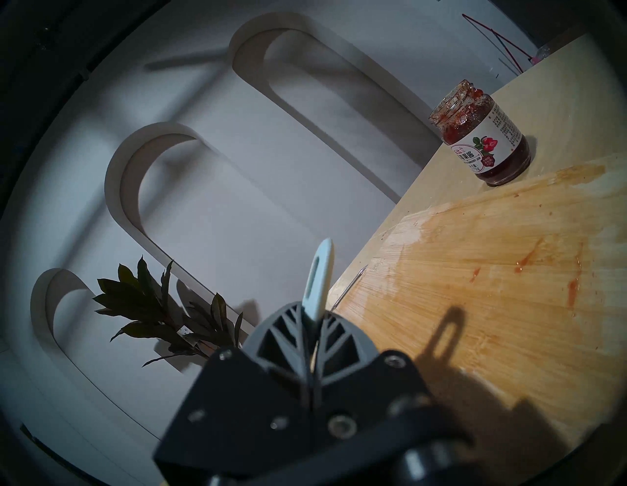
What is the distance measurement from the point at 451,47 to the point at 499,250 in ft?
8.553

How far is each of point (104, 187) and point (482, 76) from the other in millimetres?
3146

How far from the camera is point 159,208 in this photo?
1.648m

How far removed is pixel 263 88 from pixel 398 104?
3.615ft

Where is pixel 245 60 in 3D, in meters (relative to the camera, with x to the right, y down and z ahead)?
(-0.527, -1.476, 1.741)

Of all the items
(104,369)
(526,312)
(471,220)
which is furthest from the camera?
(104,369)

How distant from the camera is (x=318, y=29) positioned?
1.677m

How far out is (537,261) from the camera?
10.1 cm

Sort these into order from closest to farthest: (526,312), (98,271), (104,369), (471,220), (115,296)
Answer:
(526,312), (471,220), (115,296), (98,271), (104,369)

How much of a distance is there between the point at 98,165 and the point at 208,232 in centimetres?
90.9

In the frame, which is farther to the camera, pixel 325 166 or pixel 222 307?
pixel 325 166

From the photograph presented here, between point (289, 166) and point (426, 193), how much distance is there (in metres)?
1.309

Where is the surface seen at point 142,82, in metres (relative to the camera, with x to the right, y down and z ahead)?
(-1.222, -1.172, 1.468)

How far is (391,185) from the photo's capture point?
1821 mm

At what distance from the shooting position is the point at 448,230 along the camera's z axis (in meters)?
0.199

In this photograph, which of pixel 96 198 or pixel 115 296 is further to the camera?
pixel 96 198

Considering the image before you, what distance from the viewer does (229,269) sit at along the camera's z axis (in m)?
1.687

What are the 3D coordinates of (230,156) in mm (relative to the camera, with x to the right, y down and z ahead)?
(-520, -569, 1519)

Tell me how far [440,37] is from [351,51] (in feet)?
2.909

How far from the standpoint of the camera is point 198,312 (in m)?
1.423

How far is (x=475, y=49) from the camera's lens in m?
1.986

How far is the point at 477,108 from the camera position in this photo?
17.2 centimetres

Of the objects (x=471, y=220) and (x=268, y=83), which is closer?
(x=471, y=220)
